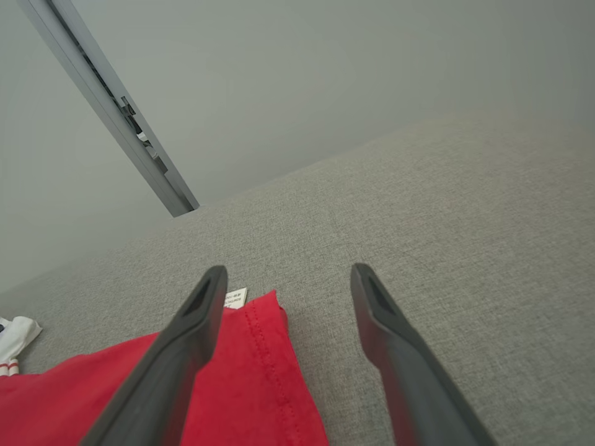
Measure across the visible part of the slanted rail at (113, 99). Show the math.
Physical size ≈ 7.3 cm
Edge pixels: (95, 112), (127, 90)
Size in the image = √((127 − 95)² + (112 − 90)²) = 39 px
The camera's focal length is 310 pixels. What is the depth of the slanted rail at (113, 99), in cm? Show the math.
Distance = focal length × physical size / size in the image = 310 × 7.3 / 39 = 58.0 cm
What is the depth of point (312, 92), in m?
0.57
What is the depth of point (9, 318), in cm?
33.5
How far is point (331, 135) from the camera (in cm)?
61.3
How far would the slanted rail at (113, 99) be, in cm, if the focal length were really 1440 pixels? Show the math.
Distance = focal length × physical size / size in the image = 1440 × 7.3 / 39 = 269.5 cm
